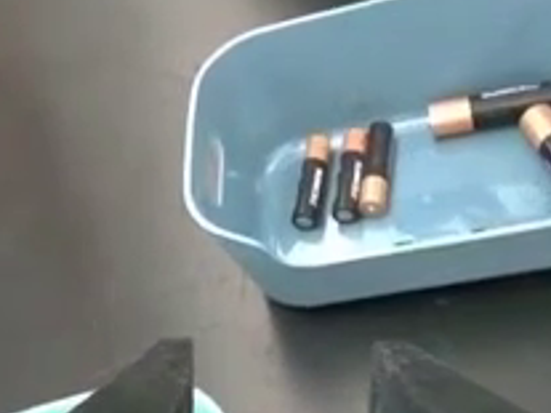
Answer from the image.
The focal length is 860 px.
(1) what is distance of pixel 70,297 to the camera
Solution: About 36.9 cm.
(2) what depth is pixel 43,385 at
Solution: Looks like 34.1 cm.
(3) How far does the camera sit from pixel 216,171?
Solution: Its depth is about 31.5 cm.
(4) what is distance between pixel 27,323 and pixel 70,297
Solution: It comes to 2.2 cm.
